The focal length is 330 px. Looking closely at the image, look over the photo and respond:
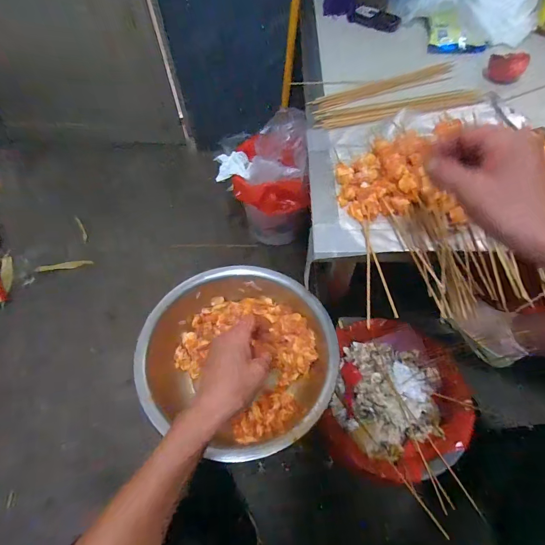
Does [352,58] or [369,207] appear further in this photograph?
[352,58]

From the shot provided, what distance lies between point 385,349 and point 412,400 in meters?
0.100

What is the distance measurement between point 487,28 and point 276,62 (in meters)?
0.510

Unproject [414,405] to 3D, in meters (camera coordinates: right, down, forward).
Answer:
(0.253, 0.237, 0.589)

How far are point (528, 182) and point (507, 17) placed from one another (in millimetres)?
701

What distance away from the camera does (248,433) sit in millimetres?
518

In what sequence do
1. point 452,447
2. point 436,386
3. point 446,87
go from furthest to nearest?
point 446,87 > point 436,386 > point 452,447

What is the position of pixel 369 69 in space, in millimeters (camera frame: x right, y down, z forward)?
(239, -504, 820)

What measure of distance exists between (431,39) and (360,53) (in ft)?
0.574

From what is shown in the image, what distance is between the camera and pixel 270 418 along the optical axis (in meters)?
0.538

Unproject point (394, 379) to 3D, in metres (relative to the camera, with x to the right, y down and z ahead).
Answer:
(0.225, 0.196, 0.608)

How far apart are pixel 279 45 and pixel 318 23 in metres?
0.146

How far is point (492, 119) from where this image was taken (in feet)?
1.879

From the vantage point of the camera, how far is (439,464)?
0.513m

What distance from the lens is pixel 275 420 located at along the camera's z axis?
53.4 cm

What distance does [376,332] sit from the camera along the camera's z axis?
66.0 centimetres

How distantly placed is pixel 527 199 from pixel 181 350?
540 mm

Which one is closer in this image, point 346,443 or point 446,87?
point 346,443

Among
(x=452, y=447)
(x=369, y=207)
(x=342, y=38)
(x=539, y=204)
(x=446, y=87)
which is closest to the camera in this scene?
(x=539, y=204)

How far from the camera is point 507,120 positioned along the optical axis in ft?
1.853

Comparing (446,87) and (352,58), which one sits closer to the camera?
(446,87)

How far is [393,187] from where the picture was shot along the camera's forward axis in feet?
1.513

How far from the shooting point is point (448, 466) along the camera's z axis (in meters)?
0.505
